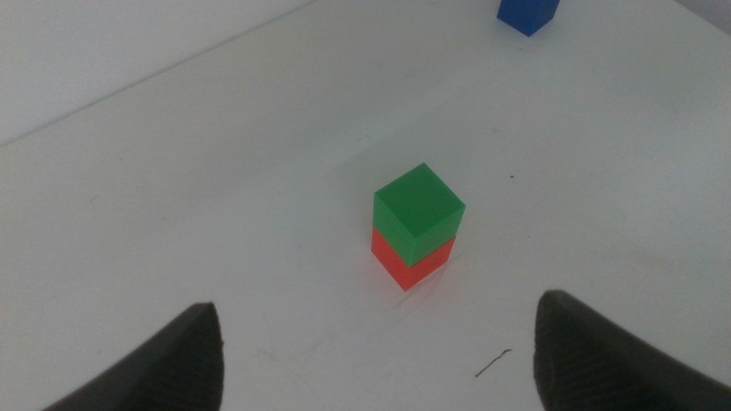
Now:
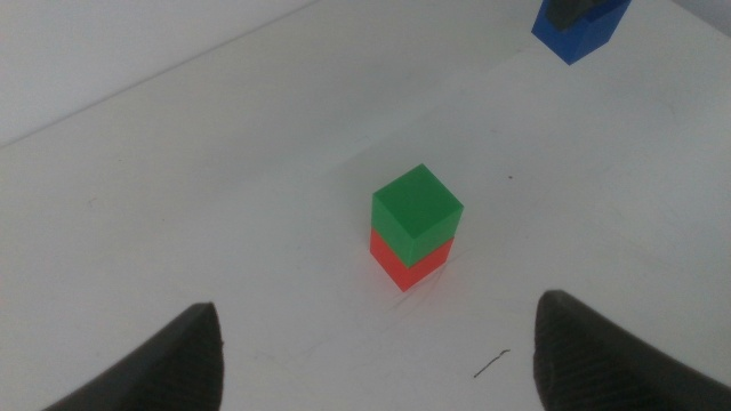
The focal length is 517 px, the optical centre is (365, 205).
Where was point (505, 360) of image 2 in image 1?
[506, 359]
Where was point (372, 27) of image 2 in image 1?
[374, 26]
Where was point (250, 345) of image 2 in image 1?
[252, 344]
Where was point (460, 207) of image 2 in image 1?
[462, 206]
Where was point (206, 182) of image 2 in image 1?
[207, 180]
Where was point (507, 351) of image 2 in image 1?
[508, 350]
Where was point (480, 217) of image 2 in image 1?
[481, 216]
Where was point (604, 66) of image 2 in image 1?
[606, 66]
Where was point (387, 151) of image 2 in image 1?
[388, 150]
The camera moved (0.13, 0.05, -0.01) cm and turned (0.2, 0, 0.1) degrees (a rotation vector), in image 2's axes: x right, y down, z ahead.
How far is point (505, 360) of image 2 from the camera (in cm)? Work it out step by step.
In image 1: (506, 359)
Lens distortion: small
Without the rotation = (506, 359) rotated by (-0.2, 0, -0.1) degrees = (506, 361)
Shift in x = 506 − 505 = 1 px, too small to triangulate
Depth ≈ 42.7 cm
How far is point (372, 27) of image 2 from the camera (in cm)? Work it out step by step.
In image 1: (374, 26)
Lens distortion: small
Without the rotation = (374, 26) rotated by (-0.2, 0, -0.1) degrees = (374, 28)
Shift in x = 374 − 372 = 2 px, too small to triangulate
Depth ≈ 69.2 cm
